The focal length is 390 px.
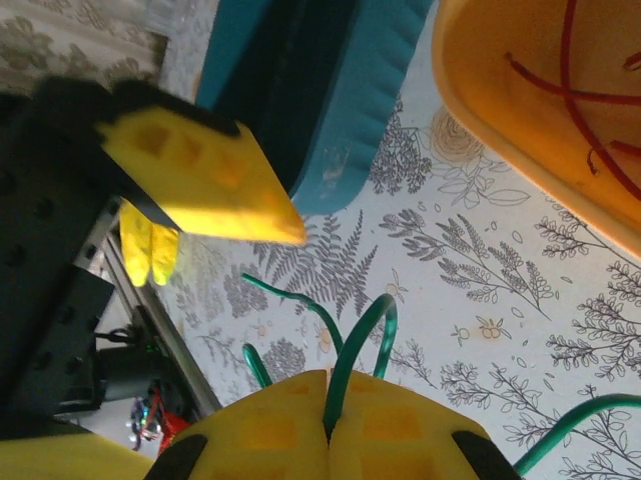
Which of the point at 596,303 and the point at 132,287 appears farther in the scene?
the point at 132,287

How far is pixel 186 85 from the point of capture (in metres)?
0.493

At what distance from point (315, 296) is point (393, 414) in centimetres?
22.4

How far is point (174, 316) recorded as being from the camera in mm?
470

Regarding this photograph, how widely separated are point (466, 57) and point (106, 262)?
70.1 centimetres

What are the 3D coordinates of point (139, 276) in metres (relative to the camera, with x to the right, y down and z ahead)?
(-0.212, 0.042, 0.449)

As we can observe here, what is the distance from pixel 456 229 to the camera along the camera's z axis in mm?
215

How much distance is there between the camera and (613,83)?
0.534ft

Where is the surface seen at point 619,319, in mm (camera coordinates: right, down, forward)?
(122, 33, 159)

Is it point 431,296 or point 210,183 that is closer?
point 210,183

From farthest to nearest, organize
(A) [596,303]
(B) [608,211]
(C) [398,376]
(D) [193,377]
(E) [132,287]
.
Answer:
(E) [132,287] > (D) [193,377] > (C) [398,376] > (A) [596,303] > (B) [608,211]

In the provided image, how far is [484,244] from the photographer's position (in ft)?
0.665

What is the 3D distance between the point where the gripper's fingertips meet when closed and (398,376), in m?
0.156

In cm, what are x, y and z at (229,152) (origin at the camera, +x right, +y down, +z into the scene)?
(-2.8, -2.7, 11.9)

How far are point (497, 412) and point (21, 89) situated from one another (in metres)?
0.684

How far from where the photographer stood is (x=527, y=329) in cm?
18.5

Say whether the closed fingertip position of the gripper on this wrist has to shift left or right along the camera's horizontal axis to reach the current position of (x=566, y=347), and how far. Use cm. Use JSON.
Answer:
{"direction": "right", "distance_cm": 10.7}

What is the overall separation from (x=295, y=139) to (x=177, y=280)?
25.2 centimetres

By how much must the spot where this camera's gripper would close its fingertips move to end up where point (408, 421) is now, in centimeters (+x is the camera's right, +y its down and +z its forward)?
(1.4, -0.4, -2.5)

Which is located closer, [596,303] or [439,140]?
[596,303]

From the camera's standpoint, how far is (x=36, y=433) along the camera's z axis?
0.119m

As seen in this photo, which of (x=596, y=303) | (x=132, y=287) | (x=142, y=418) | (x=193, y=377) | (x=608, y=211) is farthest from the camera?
(x=132, y=287)

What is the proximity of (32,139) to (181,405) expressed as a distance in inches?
15.40

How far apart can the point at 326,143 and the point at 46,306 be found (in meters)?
0.143

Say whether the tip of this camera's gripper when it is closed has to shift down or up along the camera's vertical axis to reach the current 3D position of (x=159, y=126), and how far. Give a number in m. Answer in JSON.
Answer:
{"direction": "up", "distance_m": 0.069}

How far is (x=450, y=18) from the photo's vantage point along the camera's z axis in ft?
0.506

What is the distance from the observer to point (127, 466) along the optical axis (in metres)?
0.108
